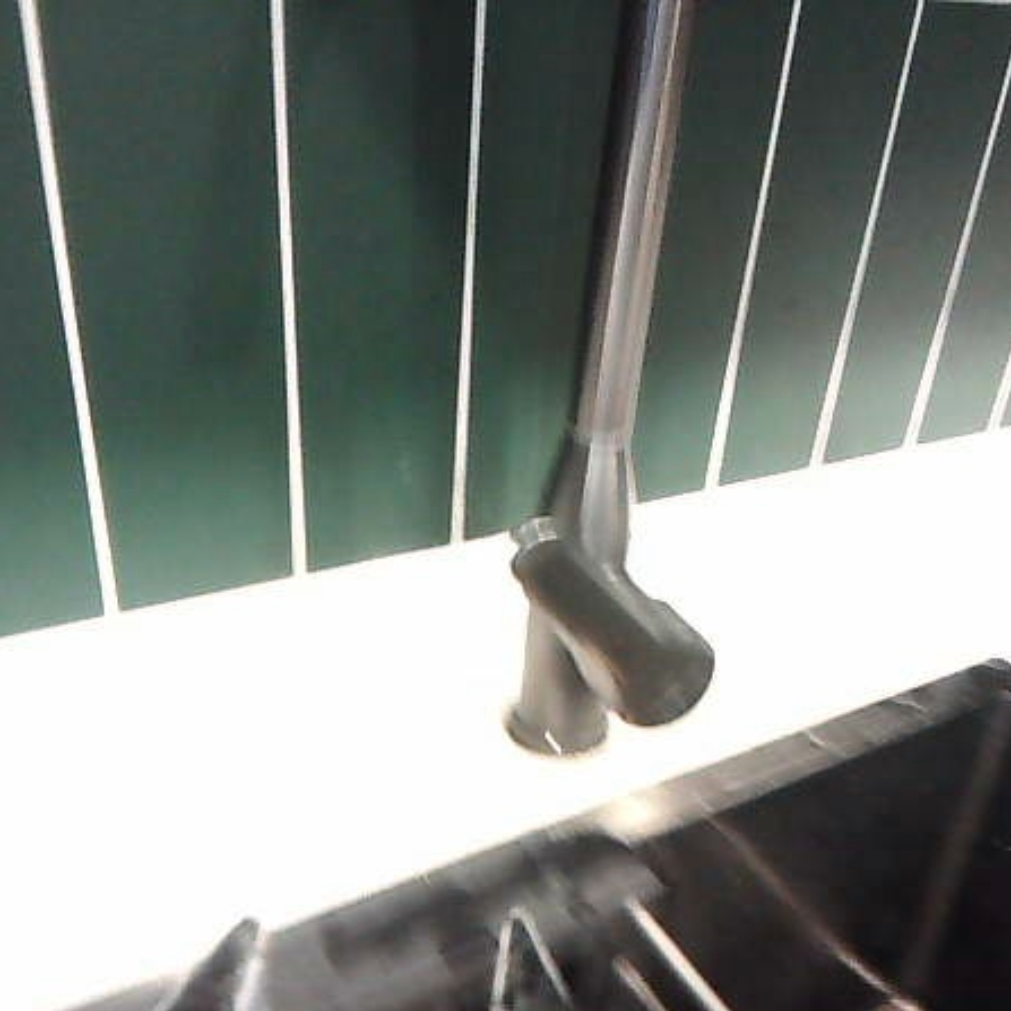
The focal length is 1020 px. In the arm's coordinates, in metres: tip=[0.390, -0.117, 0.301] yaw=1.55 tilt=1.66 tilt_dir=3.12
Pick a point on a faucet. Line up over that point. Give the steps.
Faucet: at (609, 645)
Going straight down, the gripper lands: below the picture
Gap right in the picture ≈ 0.049 m
Gap up in the picture ≈ 0.231 m
Picture right, in the arm's axes = (cos(yaw), sin(yaw)) = (cos(1.55), sin(1.55)) = (0.021, 1.000)
Picture up, in the arm's axes = (-sin(yaw), cos(yaw)) = (-1.000, 0.021)
Move = gap right × picture right + gap up × picture up = 0.049 × (0.021, 1.000) + 0.231 × (-1.000, 0.021) = (-0.230, 0.054) m
Goal = tip + move = (0.390, -0.117) + (-0.230, 0.054) = (0.160, -0.063) m
Length of the move = √((-0.230)² + 0.054²) = 0.236 m
Already lined up (within 0.02 m)? 0.236 ≥ 0.02, so no
